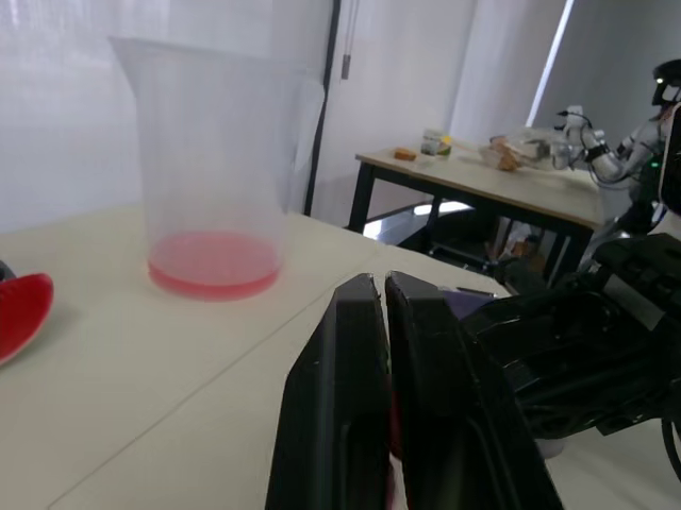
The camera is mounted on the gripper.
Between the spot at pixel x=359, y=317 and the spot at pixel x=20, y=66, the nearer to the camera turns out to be the spot at pixel x=359, y=317.
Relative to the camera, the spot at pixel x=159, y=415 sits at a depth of 12.4 inches.
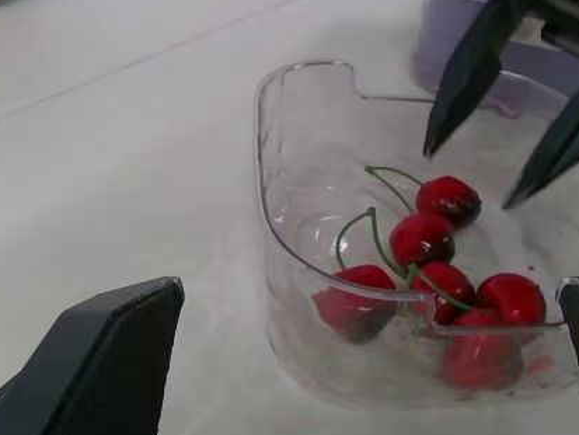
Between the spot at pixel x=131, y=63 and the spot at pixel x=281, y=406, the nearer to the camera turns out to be the spot at pixel x=281, y=406.
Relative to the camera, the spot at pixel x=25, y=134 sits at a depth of 12.7 inches.
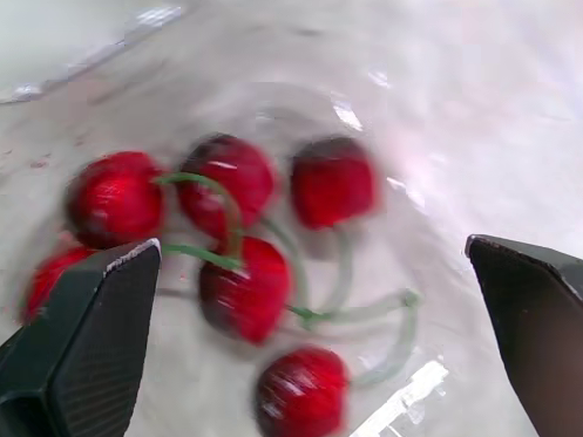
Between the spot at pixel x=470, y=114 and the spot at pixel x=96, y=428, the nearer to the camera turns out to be the spot at pixel x=96, y=428.
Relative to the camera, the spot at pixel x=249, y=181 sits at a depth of 5.4 inches.
